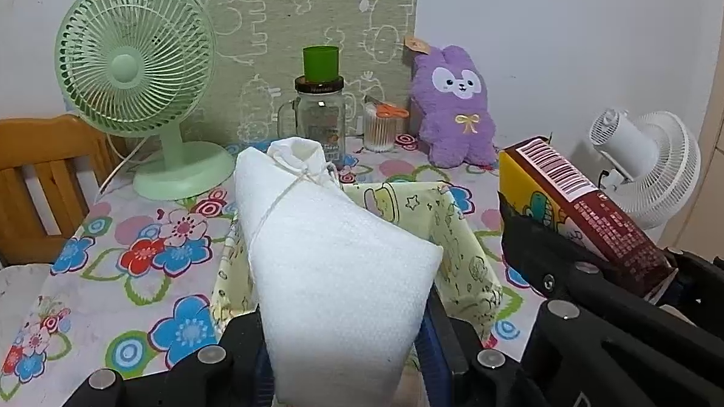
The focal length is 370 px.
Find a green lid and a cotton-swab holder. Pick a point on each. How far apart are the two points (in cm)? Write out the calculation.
Green lid: pixel (322, 65), depth: about 50.7 cm
Cotton-swab holder: pixel (381, 126), depth: about 61.8 cm
Gap in the image plane: about 11.6 cm
Depth gap = 61.8 - 50.7 = 11.1 cm
Straight-line distance = sqrt(gap in the image plane^2 + depth gap^2) = sqrt(11.6^2 + 11.1^2) = 16.1 cm
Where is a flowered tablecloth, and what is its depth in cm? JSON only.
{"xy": [125, 280], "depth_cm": 36.1}
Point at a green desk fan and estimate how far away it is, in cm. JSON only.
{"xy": [137, 80], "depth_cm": 37.6}
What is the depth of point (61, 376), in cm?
24.0
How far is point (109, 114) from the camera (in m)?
0.396
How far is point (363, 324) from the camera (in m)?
0.089
